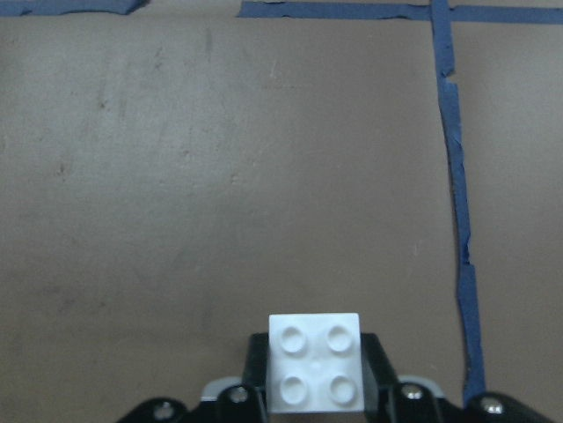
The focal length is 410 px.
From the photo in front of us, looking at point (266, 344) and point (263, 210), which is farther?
point (263, 210)

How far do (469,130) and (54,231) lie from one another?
199 mm

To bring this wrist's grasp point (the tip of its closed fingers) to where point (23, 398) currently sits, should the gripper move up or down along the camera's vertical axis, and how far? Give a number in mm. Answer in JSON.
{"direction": "down", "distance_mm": 19}

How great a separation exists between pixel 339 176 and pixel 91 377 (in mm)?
137

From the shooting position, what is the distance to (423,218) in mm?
186

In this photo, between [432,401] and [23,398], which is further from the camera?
[23,398]

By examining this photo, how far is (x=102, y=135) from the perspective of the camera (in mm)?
196

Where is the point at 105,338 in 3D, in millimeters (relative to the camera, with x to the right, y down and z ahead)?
(-75, 54, 172)

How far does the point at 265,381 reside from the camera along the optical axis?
125 millimetres

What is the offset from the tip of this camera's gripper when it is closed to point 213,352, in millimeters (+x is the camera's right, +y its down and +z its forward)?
(-41, 1, 11)

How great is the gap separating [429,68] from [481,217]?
0.079 m

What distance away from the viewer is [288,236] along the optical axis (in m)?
0.184

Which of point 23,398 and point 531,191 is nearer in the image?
point 23,398

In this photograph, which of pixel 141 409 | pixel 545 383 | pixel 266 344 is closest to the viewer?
pixel 141 409

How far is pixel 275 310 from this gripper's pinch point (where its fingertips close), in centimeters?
2.6

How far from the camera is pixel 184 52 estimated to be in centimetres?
20.8

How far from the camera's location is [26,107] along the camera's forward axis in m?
0.200

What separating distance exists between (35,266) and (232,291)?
88 mm

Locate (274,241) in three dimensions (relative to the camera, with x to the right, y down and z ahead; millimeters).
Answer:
(-4, 14, 183)

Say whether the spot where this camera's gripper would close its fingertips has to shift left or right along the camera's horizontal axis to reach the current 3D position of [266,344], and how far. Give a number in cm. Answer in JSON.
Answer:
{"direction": "left", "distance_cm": 1.8}

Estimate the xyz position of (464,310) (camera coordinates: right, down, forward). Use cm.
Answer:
(7.8, 4.2, 17.5)

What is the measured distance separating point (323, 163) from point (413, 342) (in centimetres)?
8.8

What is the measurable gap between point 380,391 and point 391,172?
0.103 metres

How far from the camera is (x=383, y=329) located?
0.570 feet

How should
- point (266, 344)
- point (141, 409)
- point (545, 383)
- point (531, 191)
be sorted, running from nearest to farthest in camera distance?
point (141, 409) < point (266, 344) < point (545, 383) < point (531, 191)

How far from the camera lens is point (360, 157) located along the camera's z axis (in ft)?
0.635

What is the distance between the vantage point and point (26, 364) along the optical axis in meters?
0.170
